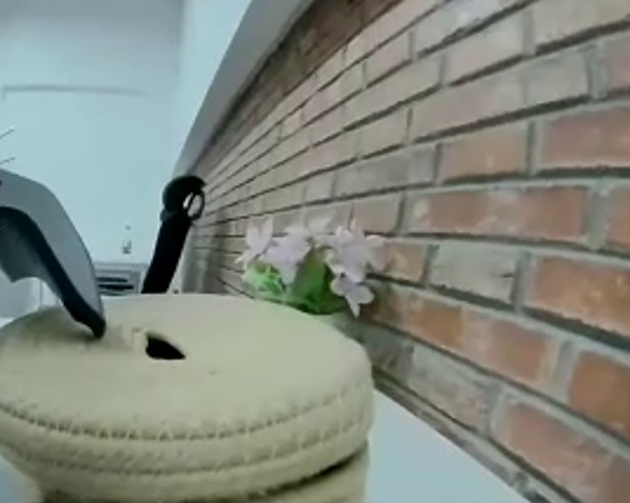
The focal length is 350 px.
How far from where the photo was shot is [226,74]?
1118 mm

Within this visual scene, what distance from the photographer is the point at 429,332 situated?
0.421 metres

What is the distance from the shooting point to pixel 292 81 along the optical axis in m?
0.911

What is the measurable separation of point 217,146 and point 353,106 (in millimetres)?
1312

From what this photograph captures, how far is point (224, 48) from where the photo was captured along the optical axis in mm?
985

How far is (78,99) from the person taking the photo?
2552 mm

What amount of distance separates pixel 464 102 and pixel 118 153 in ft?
9.566

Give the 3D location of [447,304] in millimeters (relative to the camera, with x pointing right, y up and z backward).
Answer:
(146, -52, -405)

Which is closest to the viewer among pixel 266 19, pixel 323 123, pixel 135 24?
pixel 323 123

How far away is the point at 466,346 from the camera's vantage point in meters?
0.371

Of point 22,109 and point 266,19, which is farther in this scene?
point 22,109

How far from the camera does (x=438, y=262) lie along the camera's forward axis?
43.2 centimetres

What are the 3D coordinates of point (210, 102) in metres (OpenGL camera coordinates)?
(-0.364, 0.588, -1.345)

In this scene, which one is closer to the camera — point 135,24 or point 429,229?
point 429,229

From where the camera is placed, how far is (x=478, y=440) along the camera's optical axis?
1.065ft

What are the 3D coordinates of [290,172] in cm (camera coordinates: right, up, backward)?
(-5.3, 18.6, -87.6)

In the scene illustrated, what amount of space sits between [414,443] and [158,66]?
335.4cm

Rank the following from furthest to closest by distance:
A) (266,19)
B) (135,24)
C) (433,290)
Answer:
(135,24), (266,19), (433,290)

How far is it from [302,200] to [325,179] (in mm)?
96

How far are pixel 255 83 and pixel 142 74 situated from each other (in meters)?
2.186

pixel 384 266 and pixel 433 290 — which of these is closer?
pixel 433 290

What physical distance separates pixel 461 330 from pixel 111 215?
2.876m

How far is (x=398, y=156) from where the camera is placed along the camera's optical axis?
524 mm
